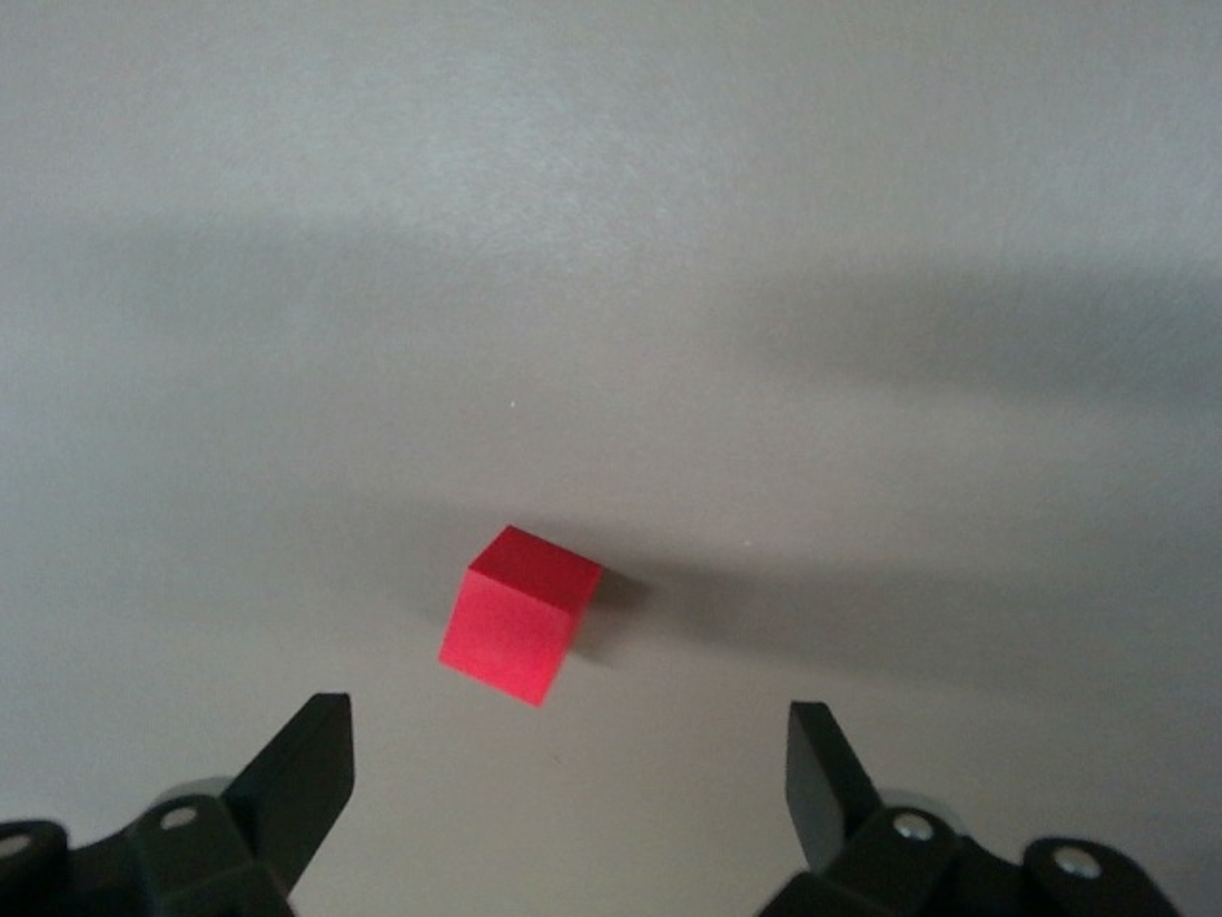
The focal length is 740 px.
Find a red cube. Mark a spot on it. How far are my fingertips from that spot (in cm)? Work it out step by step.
Where the fingertips would meet: at (570, 746), depth ≈ 16.4 cm
Red cube: at (518, 614), depth ≈ 22.2 cm
Forward = object depth - fingertip depth = 22.2 - 16.4 = 5.8 cm
Right of the fingertips ≈ -1.9 cm
Down from the fingertips ≈ -1.8 cm
Total distance = √(forward² + right² + down²) = √(5.8² + (-1.9)² + (-1.8)²) = 6.4 cm
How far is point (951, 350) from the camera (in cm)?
20.2
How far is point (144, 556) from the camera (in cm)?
28.7
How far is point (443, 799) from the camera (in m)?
0.29
